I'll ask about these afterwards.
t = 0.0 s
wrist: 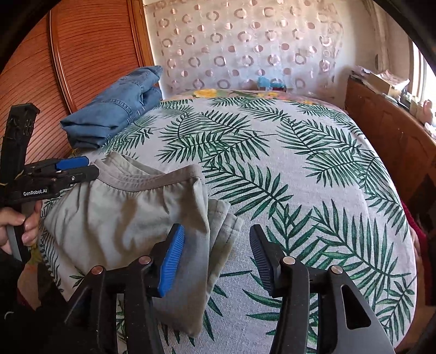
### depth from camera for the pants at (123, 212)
6.4 inches.

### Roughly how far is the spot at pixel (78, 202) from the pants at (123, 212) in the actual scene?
2.8 inches.

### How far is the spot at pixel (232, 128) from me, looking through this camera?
11.0 inches.

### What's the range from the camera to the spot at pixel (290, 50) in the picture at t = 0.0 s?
52.8 inches.

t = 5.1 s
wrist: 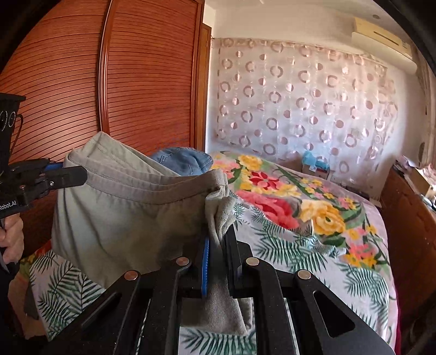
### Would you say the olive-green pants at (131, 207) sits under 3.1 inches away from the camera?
No.

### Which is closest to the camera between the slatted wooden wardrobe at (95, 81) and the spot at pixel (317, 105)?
The slatted wooden wardrobe at (95, 81).

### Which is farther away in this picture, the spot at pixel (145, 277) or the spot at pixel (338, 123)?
The spot at pixel (338, 123).

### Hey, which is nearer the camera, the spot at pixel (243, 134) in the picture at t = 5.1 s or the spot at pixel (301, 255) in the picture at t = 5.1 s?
The spot at pixel (301, 255) in the picture at t = 5.1 s.

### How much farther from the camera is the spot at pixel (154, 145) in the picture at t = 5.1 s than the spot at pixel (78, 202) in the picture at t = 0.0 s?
32.6 inches.

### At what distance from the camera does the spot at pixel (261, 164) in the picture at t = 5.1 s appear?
52.7 inches.

